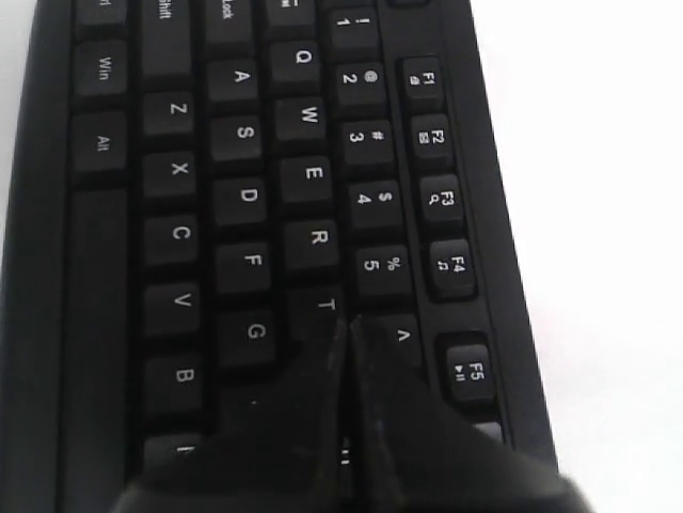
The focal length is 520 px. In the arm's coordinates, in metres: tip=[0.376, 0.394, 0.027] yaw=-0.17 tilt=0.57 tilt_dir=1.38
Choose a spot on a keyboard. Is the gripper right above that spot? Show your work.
Keyboard: at (245, 175)
Spot straight below the gripper: (344, 378)
Gap right in the image ≈ -0.030 m
Gap up in the image ≈ 0.056 m
Image right, in the arm's axes = (cos(yaw), sin(yaw)) = (cos(-0.17), sin(-0.17)) = (0.986, -0.169)
Image up, in the arm's axes = (-sin(yaw), cos(yaw)) = (0.169, 0.986)
Move = gap right × image right + gap up × image up = -0.030 × (0.986, -0.169) + 0.056 × (0.169, 0.986) = (-0.020, 0.060) m
Target = tip + move = (0.376, 0.394) + (-0.020, 0.060) = (0.356, 0.454) m
Length of the move = √((-0.020)² + 0.060²) = 0.063 m
Lined up (within 0.02 m)? 0.063 ≥ 0.02, so no
